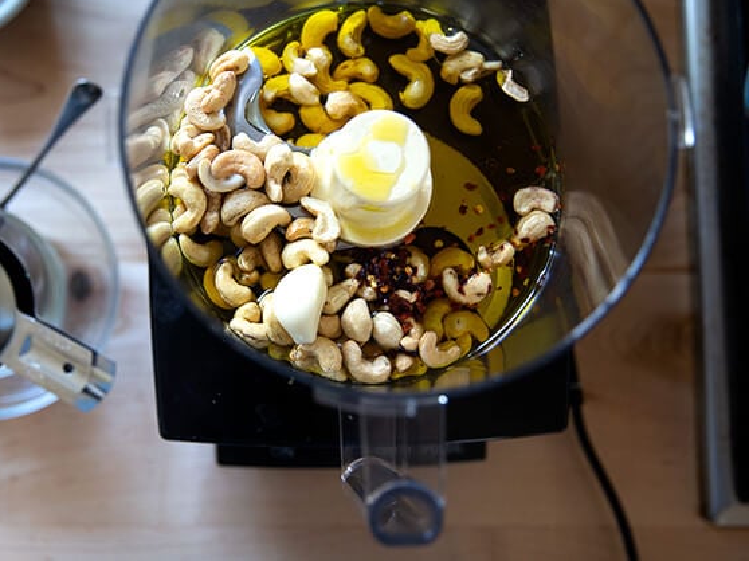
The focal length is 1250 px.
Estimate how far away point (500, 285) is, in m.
0.54
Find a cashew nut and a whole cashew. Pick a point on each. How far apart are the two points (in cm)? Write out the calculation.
Cashew nut: at (189, 204), depth ~ 51.8 cm
Whole cashew: at (287, 175), depth ~ 51.9 cm
Difference in the image plane ~ 4.3 cm
Depth difference = 51.9 - 51.8 = 0.1 cm
Total distance = sqrt(difference in the image plane**2 + depth difference**2) = sqrt(4.3**2 + 0.1**2) = 4.3 cm
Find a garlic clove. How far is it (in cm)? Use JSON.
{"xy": [301, 302], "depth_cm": 49.9}
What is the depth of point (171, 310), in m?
0.53
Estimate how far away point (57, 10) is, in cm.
63.8
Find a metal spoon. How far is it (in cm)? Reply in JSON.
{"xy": [59, 129], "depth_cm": 61.1}
